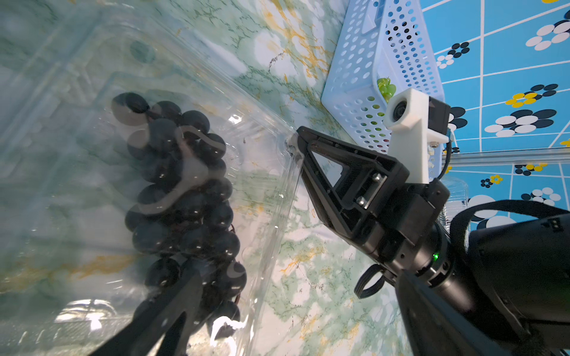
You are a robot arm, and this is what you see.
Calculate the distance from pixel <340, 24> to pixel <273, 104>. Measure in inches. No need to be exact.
Just about 8 in.

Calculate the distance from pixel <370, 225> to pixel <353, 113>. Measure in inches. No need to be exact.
Just about 7 in.

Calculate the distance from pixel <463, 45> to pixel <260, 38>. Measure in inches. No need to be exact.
Just about 19 in.

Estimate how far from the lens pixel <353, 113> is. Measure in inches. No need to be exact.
Roughly 11 in from the viewpoint.

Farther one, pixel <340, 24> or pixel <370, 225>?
It would be pixel <340, 24>.

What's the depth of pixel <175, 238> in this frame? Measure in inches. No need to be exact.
The depth is 5 in.

